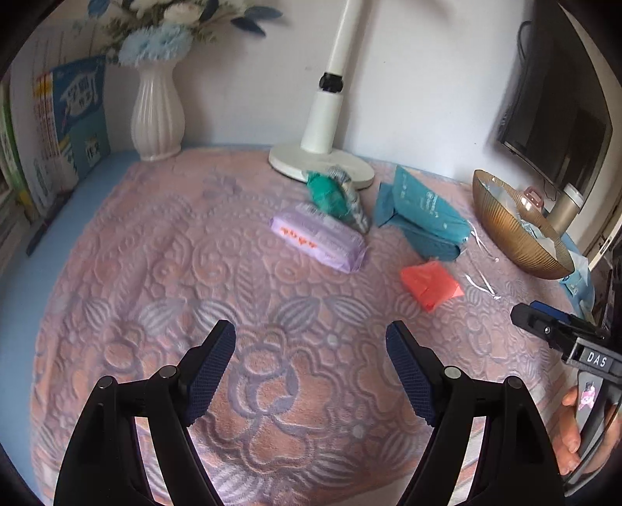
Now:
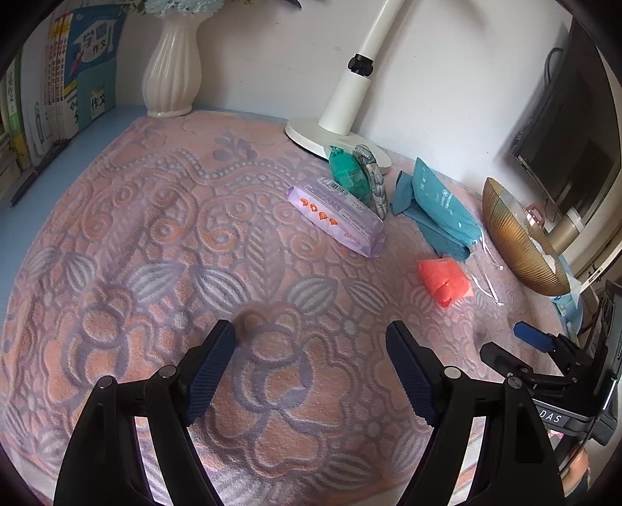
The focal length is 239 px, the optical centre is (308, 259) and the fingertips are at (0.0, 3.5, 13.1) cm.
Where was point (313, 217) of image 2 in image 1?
[295, 242]
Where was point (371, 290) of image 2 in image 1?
[354, 303]
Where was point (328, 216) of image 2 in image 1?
[307, 241]
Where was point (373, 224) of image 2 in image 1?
[351, 241]
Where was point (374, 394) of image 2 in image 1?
[358, 399]
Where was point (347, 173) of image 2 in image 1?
[324, 195]
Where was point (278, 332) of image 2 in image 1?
[266, 350]
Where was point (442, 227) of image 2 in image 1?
[429, 230]
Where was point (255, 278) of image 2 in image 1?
[245, 304]
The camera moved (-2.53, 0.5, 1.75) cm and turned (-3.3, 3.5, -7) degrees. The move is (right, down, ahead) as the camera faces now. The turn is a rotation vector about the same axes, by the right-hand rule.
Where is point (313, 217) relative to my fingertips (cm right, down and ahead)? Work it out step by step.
Match in image 1: (295, 242)
Lens distortion: small
With the camera's turn undone = (295, 242) rotated by (3.3, -3.5, 7) degrees = (283, 226)
Shift in x = 283 − 313 = -30 px
Pixels from centre = 283 − 308 = -25 px
Depth = (focal length × move right − pixels from centre × move ahead) / shift = (239 × (-2.53) − (-25) × 1.75) / (-30) = (-604.67 − (-43.75)) / (-30) = -560.92 / (-30) = 18.7 cm
Right of the camera = (x − centre x) × depth / focal length = (313 − 308) × 18.7 / 239 = 0.4 cm
Down from the camera = (y − centre y) × depth / focal length = (217 − 259) × 18.7 / 239 = -3.3 cm
Offset = (right, down, depth) − fingertips = (0.4, -3.3, 18.7) − (0.0, 3.5, 13.1) = (0.4, -6.8, 5.6) cm
Between the fingers? no
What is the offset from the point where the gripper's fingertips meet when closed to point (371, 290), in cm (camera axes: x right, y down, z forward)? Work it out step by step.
Match in image 1: (354, 303)
Lens distortion: small
With the camera's turn undone = (354, 303) rotated by (3.3, -3.5, 7) degrees = (334, 293)
Shift in x = 334 − 371 = -37 px
Pixels from centre = 334 − 308 = 26 px
Depth = (focal length × move right − pixels from centre × move ahead) / shift = (239 × (-2.53) − 26 × 1.75) / (-37) = (-604.67 − 45.5) / (-37) = -650.17 / (-37) = 17.6 cm
Right of the camera ≈ 4.8 cm
Down from the camera ≈ 2.3 cm
Offset = (right, down, depth) − fingertips = (4.8, 2.3, 17.6) − (0.0, 3.5, 13.1) = (4.8, -1.2, 4.5) cm
Between the fingers? no
